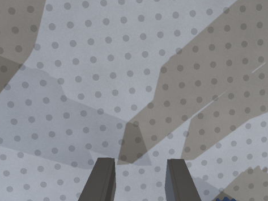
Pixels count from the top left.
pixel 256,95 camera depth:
0.105 m
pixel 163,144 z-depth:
0.105 m
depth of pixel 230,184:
0.106 m
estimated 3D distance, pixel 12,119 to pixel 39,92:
0.022 m
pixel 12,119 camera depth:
0.104 m
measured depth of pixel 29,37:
0.103 m
